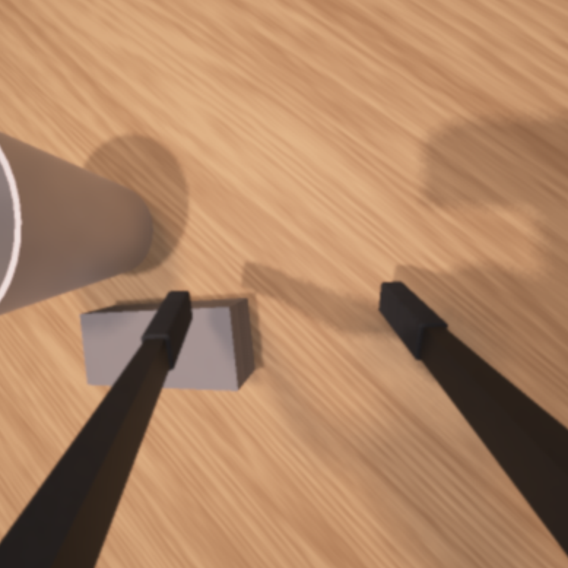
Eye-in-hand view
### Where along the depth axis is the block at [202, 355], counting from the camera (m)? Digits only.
0.177

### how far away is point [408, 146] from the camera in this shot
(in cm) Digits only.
16.5

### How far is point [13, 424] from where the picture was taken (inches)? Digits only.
10.2

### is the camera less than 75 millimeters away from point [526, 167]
no

